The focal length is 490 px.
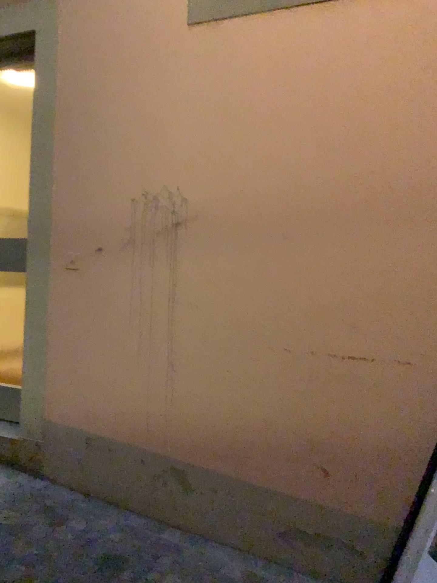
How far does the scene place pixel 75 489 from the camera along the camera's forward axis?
250 centimetres

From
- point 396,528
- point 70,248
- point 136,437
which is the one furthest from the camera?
point 70,248

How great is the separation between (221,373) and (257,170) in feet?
3.03

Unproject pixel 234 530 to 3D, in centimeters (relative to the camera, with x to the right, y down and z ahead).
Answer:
(8, 110, 219)

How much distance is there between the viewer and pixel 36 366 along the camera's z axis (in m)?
2.60

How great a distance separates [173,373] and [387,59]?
163cm

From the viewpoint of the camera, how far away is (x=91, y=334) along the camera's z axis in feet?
8.19

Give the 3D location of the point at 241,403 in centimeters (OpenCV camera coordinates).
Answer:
(11, 53, 217)

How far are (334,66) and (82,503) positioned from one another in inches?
90.7

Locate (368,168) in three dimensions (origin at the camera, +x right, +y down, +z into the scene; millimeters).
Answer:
(611, -471, 1962)

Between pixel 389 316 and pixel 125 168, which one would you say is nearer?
pixel 389 316

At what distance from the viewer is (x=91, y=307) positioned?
2.49 metres

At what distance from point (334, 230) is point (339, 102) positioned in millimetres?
528

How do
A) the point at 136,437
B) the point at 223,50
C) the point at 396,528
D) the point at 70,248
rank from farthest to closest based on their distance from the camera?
the point at 70,248
the point at 136,437
the point at 223,50
the point at 396,528

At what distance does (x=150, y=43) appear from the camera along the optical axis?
7.82ft

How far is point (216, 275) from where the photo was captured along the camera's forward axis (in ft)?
7.26

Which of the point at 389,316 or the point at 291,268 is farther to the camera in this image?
the point at 291,268

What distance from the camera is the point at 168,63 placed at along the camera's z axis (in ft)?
7.60

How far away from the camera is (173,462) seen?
2307 mm

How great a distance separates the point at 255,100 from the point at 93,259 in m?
1.11

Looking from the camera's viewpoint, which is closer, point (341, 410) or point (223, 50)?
point (341, 410)

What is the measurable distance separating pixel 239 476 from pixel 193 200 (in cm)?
127

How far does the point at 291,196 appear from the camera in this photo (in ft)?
6.84
